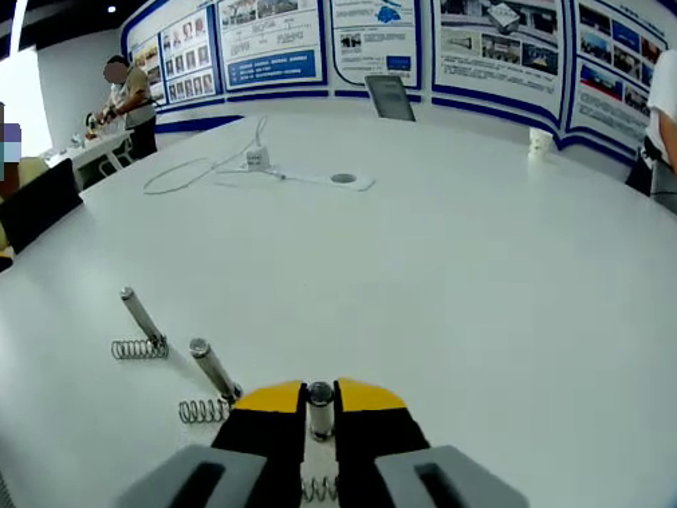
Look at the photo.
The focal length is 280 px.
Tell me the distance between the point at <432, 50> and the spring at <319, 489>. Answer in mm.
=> 2166 mm
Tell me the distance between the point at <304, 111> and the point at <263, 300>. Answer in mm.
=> 2392 mm
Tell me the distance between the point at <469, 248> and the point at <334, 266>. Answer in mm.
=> 151 mm
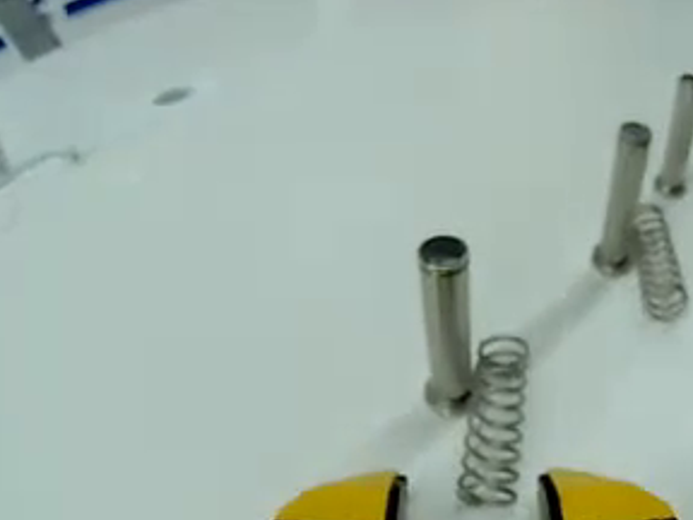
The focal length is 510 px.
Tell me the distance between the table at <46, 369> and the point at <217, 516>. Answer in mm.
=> 108 mm
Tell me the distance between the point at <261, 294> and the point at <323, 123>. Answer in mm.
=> 147 mm
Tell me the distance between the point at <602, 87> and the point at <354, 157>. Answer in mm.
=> 180 mm
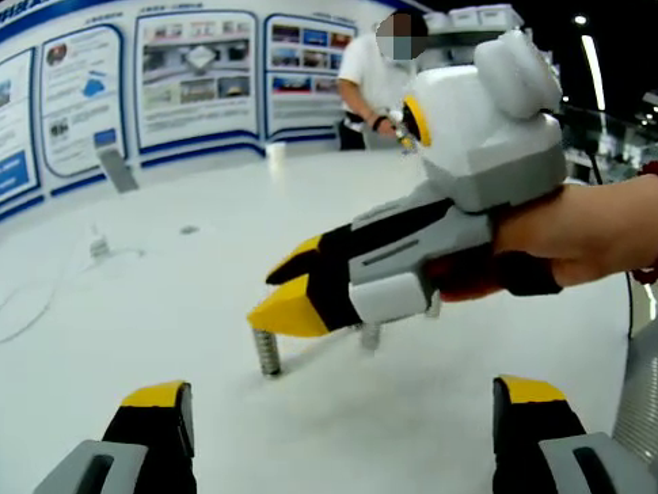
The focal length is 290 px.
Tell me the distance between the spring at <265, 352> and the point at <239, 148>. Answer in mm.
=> 2219 mm
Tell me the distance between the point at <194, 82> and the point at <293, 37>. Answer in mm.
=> 927 mm
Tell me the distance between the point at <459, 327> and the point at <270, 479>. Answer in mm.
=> 204 mm
